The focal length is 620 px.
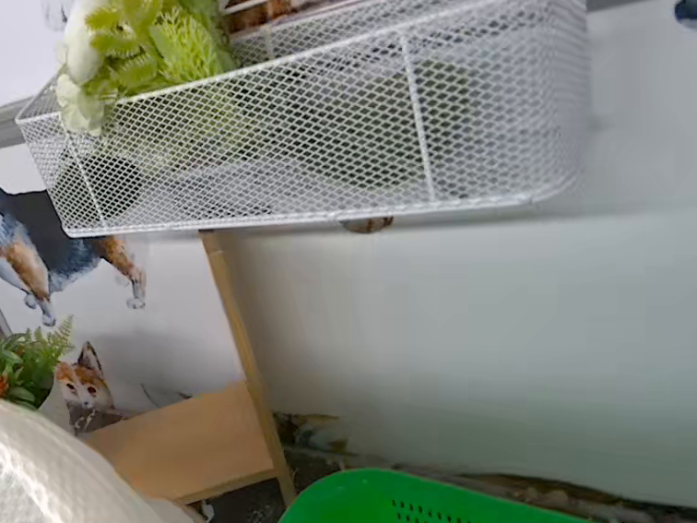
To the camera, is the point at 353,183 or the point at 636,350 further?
the point at 636,350

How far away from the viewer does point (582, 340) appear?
599 mm

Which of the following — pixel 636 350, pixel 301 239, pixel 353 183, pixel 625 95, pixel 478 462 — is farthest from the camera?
pixel 478 462

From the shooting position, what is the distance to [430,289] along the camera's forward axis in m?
0.615

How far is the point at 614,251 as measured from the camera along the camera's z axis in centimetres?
55.6

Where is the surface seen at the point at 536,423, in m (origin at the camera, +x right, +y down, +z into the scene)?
(0.159, 0.142, 0.652)

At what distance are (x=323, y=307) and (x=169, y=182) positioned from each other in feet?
0.806

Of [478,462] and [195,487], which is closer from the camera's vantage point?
[195,487]

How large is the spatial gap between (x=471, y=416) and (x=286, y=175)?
1.100 ft

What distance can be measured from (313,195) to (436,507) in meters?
0.260

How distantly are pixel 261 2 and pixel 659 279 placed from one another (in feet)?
1.149

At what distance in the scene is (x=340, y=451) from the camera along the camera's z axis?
2.464 ft

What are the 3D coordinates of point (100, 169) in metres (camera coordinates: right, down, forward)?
(-0.194, -0.072, 0.477)

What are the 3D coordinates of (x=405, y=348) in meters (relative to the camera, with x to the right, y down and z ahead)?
(0.048, 0.080, 0.655)

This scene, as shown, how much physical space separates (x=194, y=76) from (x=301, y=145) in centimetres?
8.1

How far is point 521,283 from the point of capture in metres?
0.588

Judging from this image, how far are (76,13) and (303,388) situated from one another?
1.515 ft

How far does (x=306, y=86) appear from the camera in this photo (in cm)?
40.1

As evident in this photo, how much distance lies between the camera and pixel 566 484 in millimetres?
673

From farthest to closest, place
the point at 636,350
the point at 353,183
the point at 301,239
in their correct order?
the point at 301,239 > the point at 636,350 > the point at 353,183

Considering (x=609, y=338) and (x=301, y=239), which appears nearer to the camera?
(x=609, y=338)

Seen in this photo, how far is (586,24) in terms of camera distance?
487 millimetres

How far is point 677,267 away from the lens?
1.798 ft
